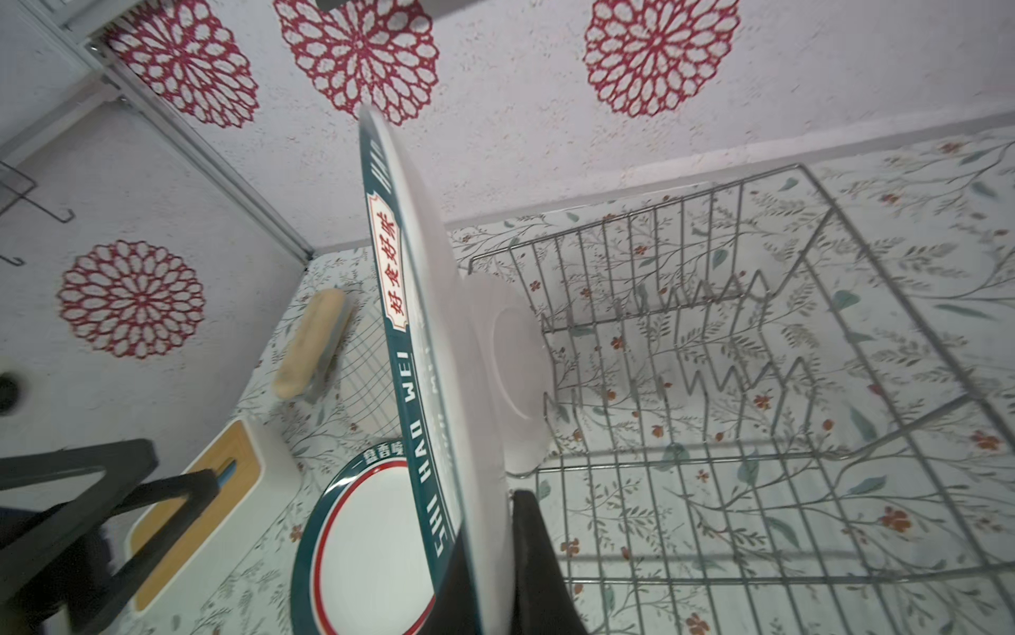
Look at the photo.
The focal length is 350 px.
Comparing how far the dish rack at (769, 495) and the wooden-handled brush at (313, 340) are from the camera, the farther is the wooden-handled brush.
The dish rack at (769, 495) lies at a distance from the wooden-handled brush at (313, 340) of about 22.6 inches.
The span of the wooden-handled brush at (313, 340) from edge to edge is 2.6 inches.
